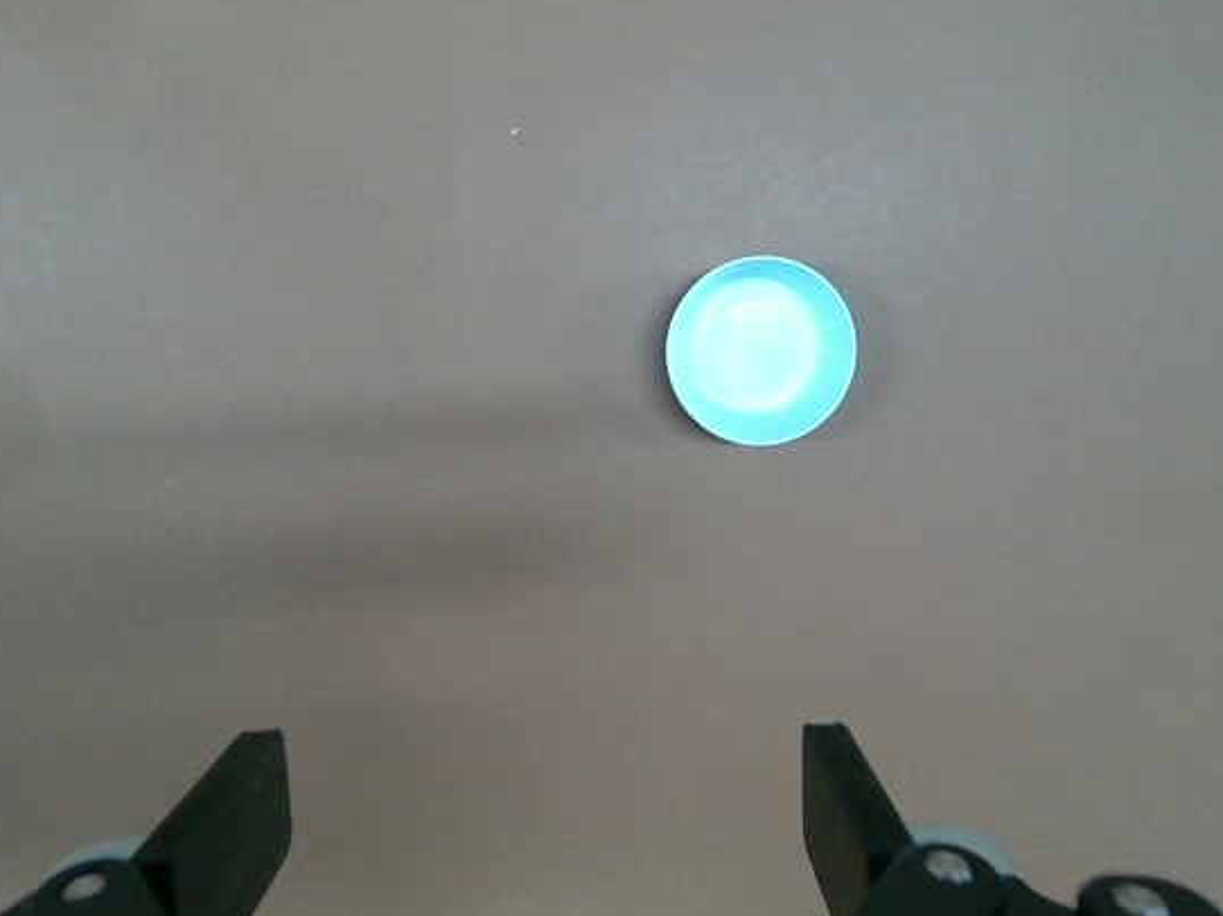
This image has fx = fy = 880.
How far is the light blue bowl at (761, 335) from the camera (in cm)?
57.0
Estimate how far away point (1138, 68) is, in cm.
56.0
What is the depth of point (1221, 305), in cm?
58.1
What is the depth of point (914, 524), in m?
0.610
